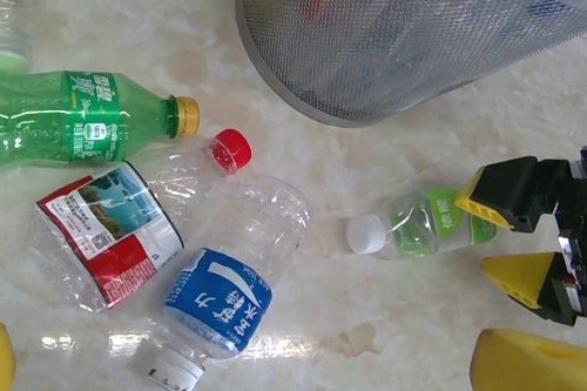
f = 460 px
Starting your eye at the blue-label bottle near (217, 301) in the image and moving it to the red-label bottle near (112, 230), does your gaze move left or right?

Left.

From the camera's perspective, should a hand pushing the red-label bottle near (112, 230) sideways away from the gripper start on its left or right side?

Right.

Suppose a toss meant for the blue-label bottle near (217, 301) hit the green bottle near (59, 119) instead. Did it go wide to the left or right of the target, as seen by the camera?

Left.

